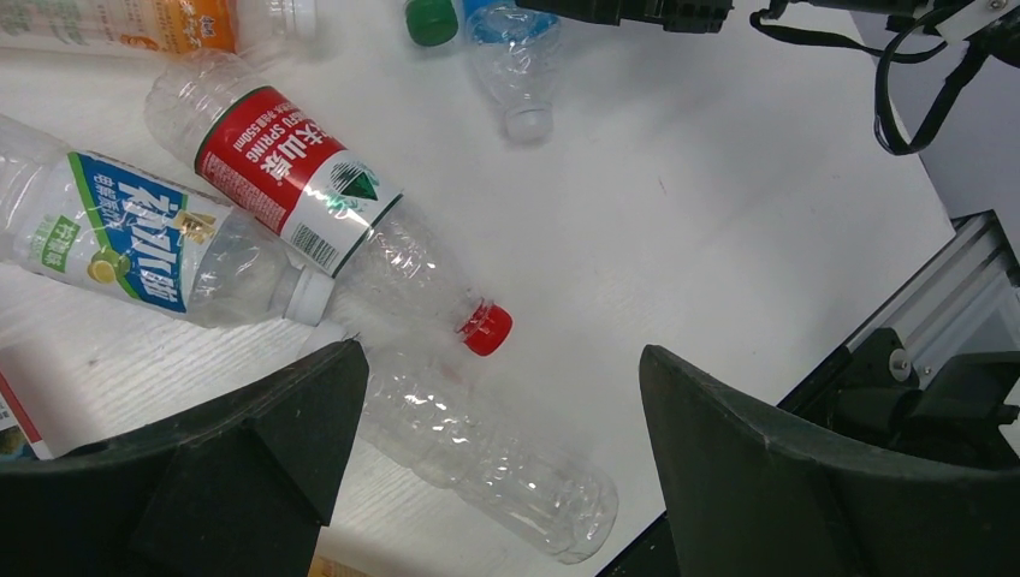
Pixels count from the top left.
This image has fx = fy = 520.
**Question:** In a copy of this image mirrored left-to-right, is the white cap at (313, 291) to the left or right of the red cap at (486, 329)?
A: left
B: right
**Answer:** B: right

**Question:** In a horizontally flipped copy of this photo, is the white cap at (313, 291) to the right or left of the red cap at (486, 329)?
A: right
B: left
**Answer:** A: right

